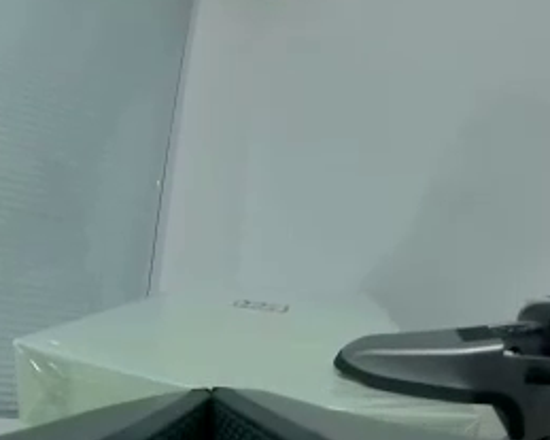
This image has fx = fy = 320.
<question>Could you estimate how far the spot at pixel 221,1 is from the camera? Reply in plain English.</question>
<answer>From the lens, the spot at pixel 221,1 is about 1.108 m away.</answer>
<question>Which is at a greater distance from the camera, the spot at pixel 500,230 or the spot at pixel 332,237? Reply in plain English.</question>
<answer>Comparing the spot at pixel 500,230 with the spot at pixel 332,237, the object at greater depth is the spot at pixel 332,237.</answer>
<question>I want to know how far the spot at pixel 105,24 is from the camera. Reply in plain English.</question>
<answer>As far as I can tell, the spot at pixel 105,24 is 0.801 m from the camera.</answer>
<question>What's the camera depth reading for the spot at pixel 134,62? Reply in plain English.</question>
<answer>The range from the camera to the spot at pixel 134,62 is 0.859 m.</answer>
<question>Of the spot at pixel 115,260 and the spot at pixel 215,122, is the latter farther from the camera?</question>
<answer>yes</answer>
